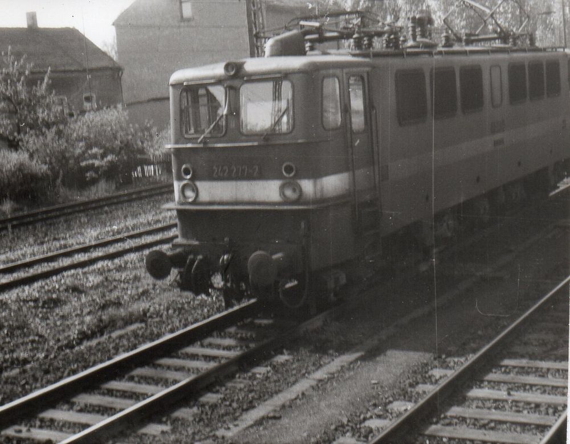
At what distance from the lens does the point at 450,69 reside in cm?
1034

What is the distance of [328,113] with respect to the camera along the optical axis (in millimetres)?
8000

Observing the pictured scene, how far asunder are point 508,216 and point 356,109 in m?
6.54

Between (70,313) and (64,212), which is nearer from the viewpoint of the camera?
(70,313)

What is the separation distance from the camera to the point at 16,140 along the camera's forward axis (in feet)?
72.6

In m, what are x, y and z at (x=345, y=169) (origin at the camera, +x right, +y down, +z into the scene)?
(0.65, -0.56, 8.21)

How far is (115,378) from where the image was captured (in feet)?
22.5

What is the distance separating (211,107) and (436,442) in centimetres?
461

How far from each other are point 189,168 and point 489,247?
5.35 meters

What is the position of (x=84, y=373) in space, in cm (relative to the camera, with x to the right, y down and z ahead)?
(-175, 133, 668)

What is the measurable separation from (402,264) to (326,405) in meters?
4.47

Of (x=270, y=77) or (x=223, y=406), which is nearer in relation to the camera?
(x=223, y=406)

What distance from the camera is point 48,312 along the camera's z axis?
9.20 m

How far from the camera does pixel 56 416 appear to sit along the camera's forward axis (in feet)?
19.9

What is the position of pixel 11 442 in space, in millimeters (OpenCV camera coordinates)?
(-2022, 1627, 5645)

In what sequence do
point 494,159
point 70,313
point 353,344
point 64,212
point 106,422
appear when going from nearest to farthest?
1. point 106,422
2. point 353,344
3. point 70,313
4. point 494,159
5. point 64,212

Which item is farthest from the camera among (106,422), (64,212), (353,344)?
(64,212)

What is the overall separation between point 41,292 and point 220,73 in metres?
3.93

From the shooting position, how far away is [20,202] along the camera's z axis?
19.3m

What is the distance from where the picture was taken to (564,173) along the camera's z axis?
17141 mm

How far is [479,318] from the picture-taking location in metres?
8.39

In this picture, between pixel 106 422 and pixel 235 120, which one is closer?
pixel 106 422

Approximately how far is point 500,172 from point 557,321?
4.76m
